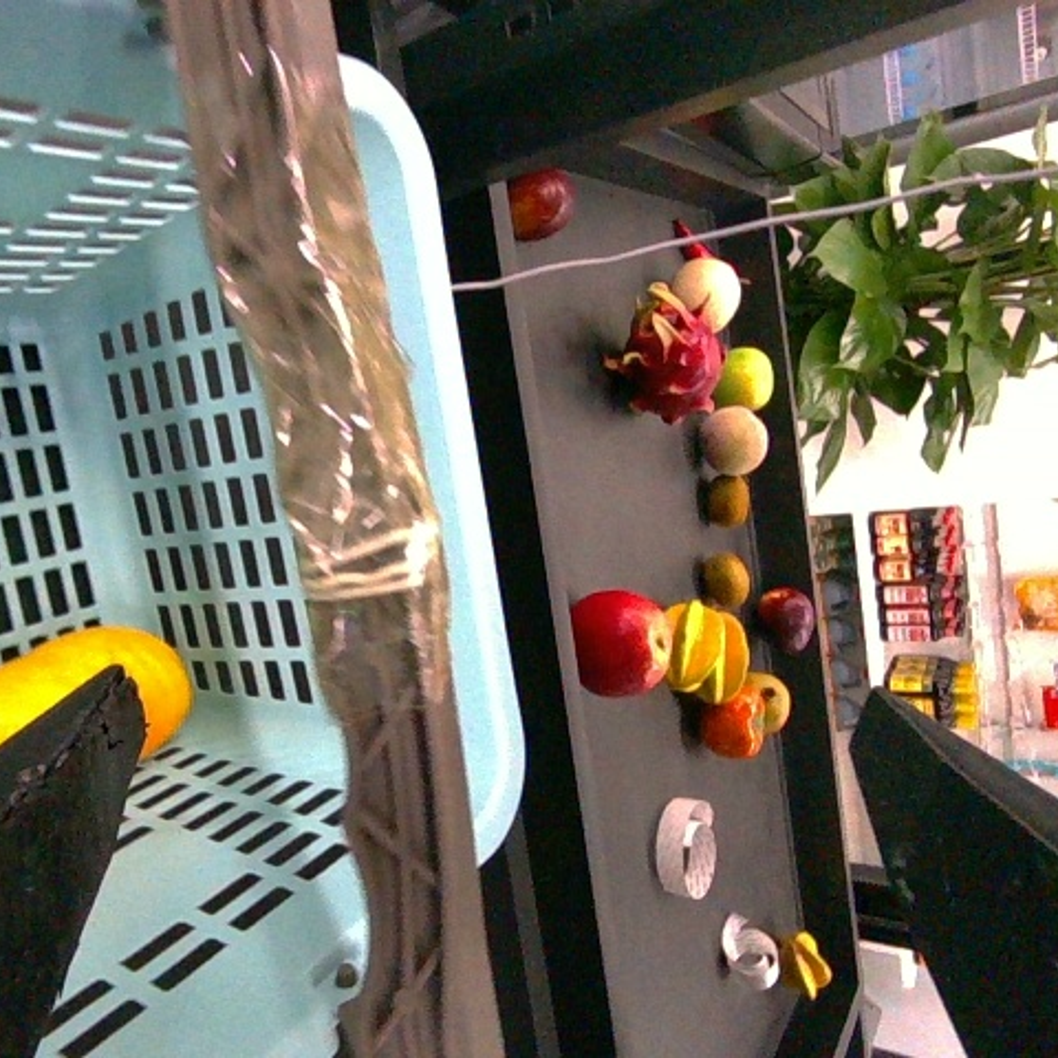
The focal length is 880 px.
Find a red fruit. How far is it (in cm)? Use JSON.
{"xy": [620, 627], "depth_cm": 78.1}
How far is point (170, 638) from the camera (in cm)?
42.9
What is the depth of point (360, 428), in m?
0.096
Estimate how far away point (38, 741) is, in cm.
8.5
